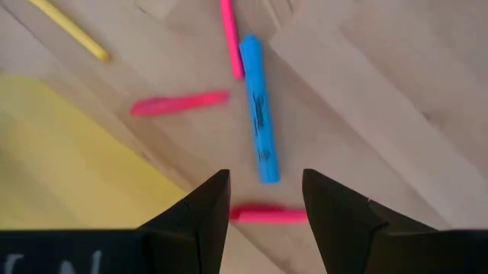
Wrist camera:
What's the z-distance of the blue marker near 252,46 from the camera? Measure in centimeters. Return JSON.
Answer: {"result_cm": 19.1}
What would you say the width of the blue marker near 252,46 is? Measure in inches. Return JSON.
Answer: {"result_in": 0.6}
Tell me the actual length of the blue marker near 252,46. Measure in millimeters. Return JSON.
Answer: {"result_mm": 120}
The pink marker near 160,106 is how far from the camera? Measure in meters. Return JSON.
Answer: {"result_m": 0.216}
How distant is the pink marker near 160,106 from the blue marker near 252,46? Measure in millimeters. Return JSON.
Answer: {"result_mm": 94}
